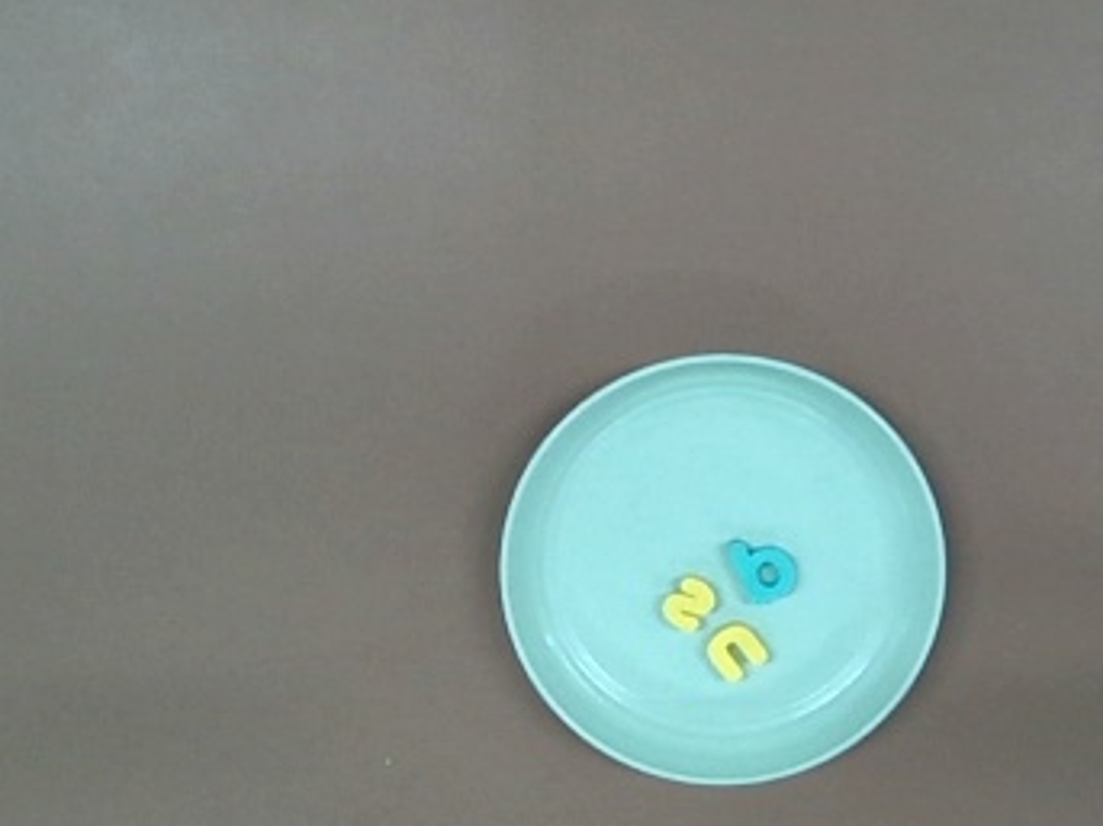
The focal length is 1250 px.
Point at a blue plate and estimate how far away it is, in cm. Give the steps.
Location: (725, 557)
Opposite edges: (503, 570), (943, 570)
Span in pixels = 943 - 503 = 440 px
Actual span ≈ 19.8 cm
Distance = focal length * actual span / span in pixels = 1250 * 19.8 / 440 = 56.2 cm
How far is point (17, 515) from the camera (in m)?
0.576
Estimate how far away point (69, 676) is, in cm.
58.9
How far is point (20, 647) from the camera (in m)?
0.587
